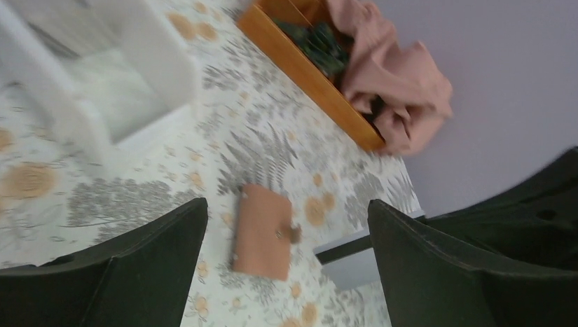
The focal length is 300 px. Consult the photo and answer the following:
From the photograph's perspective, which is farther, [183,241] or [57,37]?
[57,37]

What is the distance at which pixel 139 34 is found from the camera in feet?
0.992

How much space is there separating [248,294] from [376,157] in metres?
0.418

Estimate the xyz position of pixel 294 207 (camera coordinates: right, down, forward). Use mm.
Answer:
(8, 63, 430)

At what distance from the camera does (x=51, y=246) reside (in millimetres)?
236

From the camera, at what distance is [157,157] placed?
0.316 m

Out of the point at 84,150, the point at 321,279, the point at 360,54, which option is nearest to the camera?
the point at 84,150

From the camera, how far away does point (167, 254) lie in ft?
0.333

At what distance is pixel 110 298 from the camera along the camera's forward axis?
2.74 inches

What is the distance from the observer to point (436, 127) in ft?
2.203

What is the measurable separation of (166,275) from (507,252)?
21.4cm

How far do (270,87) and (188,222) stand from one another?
38.1 cm

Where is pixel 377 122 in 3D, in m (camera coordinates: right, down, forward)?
(0.166, -0.077, 0.566)

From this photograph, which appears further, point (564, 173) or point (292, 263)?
point (292, 263)

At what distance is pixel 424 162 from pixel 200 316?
2.116 feet

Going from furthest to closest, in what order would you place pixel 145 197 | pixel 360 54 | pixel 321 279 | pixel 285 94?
pixel 360 54
pixel 285 94
pixel 321 279
pixel 145 197

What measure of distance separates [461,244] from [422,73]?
1.723ft

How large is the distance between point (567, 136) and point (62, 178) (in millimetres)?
799

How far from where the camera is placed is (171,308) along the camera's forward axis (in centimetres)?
10.5

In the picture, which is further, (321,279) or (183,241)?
(321,279)

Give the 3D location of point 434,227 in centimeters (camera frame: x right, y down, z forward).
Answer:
(10.2, 4.5, 20.8)

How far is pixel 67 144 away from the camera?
26.4cm

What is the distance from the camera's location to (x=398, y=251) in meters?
0.106
